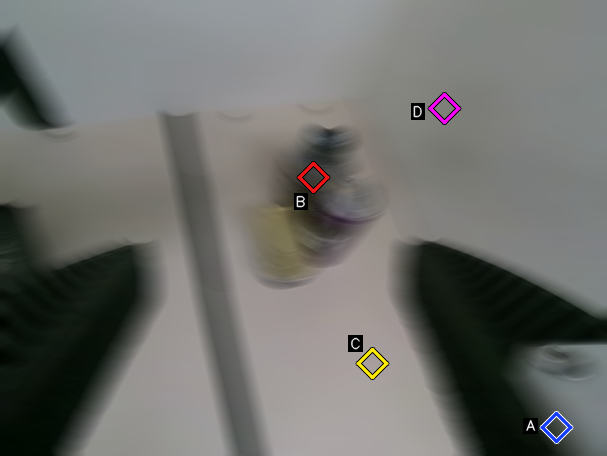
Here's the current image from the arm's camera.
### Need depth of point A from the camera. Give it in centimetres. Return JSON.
{"answer_cm": 5.5}

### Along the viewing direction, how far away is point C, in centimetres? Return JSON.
{"answer_cm": 48.2}

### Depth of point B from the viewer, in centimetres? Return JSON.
{"answer_cm": 43.4}

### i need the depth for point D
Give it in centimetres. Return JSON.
{"answer_cm": 47.3}

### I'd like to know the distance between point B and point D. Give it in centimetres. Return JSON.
{"answer_cm": 19.6}

